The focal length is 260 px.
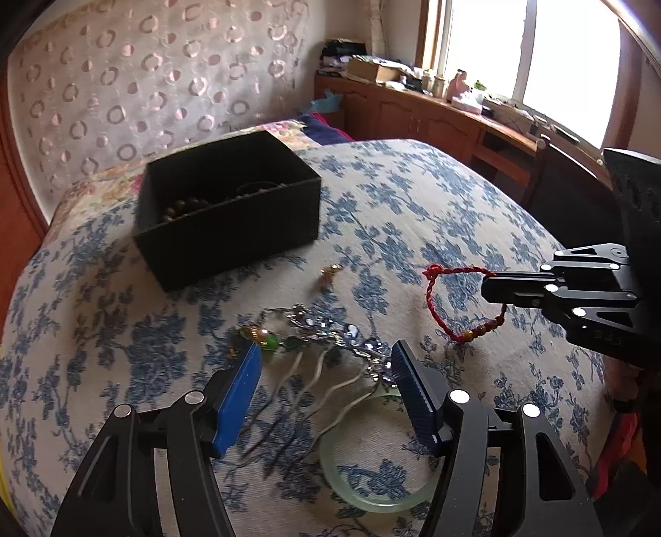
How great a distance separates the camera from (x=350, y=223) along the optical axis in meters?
0.23

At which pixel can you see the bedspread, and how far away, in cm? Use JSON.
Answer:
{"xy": [434, 212], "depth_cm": 25.5}

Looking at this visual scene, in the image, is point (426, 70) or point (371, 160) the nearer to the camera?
point (371, 160)

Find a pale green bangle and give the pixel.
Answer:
(377, 458)

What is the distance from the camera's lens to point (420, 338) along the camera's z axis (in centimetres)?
15.6

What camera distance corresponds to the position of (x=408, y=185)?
11.30 inches

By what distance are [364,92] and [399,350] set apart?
1879 mm

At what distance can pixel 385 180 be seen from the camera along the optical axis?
29.2 cm

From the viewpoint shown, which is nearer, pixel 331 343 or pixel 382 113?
pixel 331 343

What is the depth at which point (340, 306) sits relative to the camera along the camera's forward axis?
169mm

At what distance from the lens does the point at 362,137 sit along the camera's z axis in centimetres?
169.8

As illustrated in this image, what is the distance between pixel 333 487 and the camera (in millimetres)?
93

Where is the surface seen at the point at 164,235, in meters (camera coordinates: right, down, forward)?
(-0.099, -0.021, 0.133)

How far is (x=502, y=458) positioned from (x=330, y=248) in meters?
0.18

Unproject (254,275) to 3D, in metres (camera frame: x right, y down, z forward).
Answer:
(-0.055, 0.005, 0.182)

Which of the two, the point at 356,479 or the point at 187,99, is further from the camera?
the point at 187,99

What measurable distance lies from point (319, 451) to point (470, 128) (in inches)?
54.97

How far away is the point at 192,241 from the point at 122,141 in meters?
2.05

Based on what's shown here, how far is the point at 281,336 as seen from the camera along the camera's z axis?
0.15m
